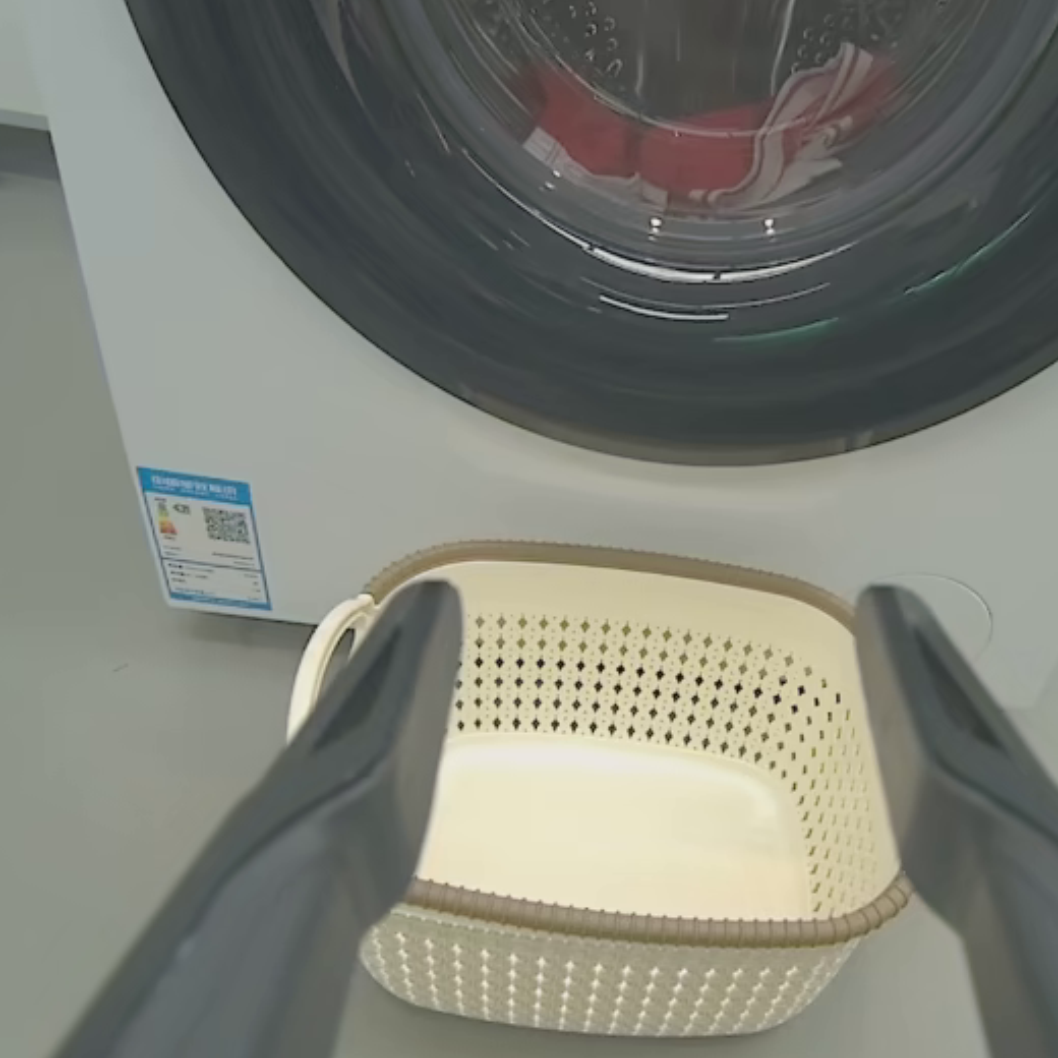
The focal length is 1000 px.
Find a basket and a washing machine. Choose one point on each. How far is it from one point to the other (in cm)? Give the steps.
Basket: at (635, 678), depth ≈ 55.5 cm
Washing machine: at (698, 98), depth ≈ 47.4 cm
Difference in the image plane ≈ 29.8 cm
Depth difference = 55.5 - 47.4 = 8.1 cm
Total distance = sqrt(difference in the image plane^2 + depth difference^2) = sqrt(29.8^2 + 8.1^2) = 30.9 cm
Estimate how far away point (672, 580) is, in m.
0.524
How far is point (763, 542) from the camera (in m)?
0.542
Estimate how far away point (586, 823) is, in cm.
54.3
